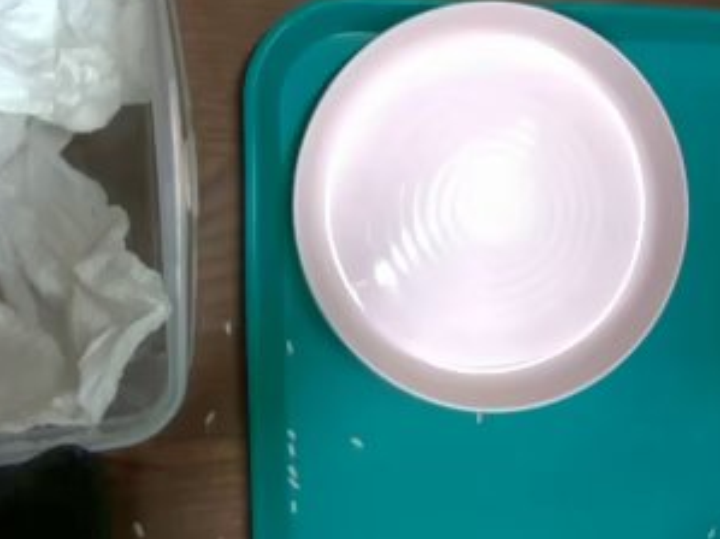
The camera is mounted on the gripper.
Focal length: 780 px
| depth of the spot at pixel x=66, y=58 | 32.1 cm |
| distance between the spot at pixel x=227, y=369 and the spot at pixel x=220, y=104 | 11.9 cm |
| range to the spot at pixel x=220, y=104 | 36.1 cm |
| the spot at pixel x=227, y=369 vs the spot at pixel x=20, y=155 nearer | the spot at pixel x=20, y=155 |
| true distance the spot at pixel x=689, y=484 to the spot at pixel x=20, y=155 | 34.2 cm |
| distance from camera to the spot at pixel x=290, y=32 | 35.2 cm |
